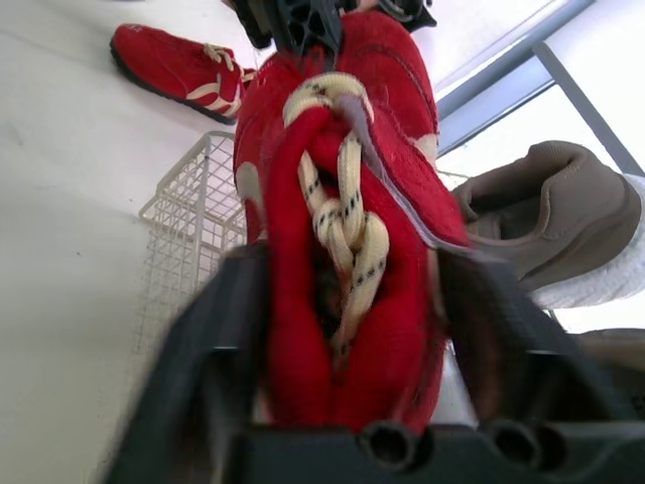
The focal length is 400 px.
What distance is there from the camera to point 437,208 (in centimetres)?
9.8

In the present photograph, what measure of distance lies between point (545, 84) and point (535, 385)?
52.71 inches

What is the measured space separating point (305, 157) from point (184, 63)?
0.36 meters

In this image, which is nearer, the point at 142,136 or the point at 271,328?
the point at 271,328

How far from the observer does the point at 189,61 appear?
393 mm

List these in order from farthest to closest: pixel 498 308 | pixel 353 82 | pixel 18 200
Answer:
pixel 18 200
pixel 353 82
pixel 498 308

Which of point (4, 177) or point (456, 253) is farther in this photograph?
point (4, 177)

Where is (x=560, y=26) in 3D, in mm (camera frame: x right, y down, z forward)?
(692, -628, 1122)

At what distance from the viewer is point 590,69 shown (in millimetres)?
1067

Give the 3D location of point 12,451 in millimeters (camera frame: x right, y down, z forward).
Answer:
(-158, 106, 197)

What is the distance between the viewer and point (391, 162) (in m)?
0.10

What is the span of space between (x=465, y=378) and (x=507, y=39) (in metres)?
1.34

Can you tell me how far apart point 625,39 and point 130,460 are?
54.69 inches

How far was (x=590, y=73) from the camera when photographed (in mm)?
1067

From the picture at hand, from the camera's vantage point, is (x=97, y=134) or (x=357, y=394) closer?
(x=357, y=394)

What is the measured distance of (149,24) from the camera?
1.507 feet

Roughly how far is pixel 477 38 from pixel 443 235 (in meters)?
1.30

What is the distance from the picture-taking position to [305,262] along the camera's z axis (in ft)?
0.29

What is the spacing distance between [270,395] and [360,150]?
58 mm

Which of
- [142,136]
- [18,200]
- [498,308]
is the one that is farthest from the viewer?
[142,136]

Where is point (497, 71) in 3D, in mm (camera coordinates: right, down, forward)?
(535, -528, 1191)

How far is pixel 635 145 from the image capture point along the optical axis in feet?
3.19

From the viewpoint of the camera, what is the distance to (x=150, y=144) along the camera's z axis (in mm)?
366
